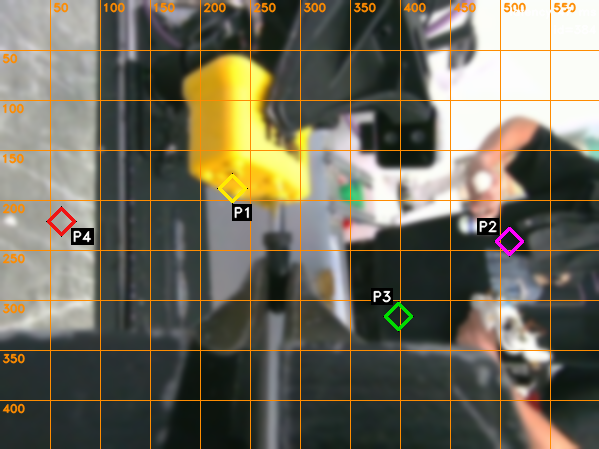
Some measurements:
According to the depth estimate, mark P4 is 34 centimetres from the camera.
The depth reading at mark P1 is 13 centimetres.
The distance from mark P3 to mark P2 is 32 centimetres.
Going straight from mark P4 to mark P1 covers 29 centimetres.
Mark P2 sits 82 centimetres from the camera.
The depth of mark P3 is 94 centimetres.
